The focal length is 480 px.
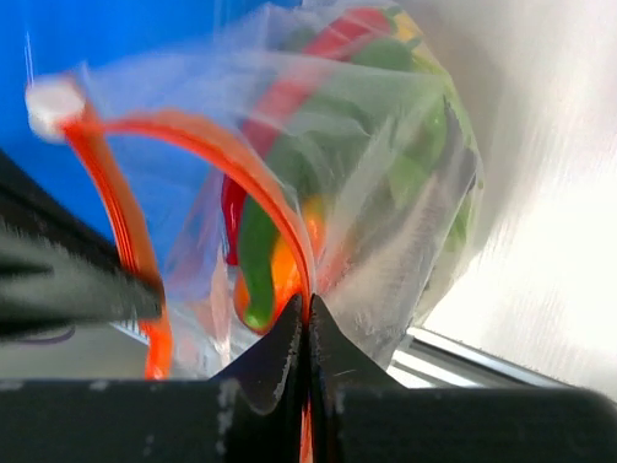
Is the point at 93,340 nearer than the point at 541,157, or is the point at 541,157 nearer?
the point at 541,157

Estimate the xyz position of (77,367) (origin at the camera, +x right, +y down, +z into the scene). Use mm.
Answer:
(-340, 199, 675)

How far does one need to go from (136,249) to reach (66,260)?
23mm

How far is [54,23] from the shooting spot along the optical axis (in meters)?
0.506

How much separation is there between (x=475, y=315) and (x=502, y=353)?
0.038 metres

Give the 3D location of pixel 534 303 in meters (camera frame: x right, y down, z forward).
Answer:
(0.173, 0.055, 0.359)

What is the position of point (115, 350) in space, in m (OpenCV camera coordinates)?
(-0.259, 0.159, 0.621)

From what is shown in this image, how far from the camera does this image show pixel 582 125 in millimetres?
318

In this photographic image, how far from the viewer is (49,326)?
0.163 m

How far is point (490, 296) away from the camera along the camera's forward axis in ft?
1.225

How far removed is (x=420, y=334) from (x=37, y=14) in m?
0.520

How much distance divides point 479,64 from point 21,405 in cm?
35.8

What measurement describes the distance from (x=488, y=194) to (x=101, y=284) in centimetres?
28.7

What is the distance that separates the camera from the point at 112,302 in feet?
0.542

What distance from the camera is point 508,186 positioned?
34.8cm

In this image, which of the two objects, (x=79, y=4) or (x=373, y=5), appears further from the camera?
(x=79, y=4)

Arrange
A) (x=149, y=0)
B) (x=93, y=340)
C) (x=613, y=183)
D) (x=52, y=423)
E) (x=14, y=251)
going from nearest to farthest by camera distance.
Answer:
(x=52, y=423), (x=14, y=251), (x=613, y=183), (x=149, y=0), (x=93, y=340)

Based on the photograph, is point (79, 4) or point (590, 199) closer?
point (590, 199)

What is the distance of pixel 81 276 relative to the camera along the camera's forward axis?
15.9 cm

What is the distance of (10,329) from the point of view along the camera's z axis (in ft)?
0.516

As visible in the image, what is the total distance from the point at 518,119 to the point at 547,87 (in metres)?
0.027

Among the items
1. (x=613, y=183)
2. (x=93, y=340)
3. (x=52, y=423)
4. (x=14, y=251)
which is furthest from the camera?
(x=93, y=340)

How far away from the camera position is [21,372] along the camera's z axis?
0.761 meters
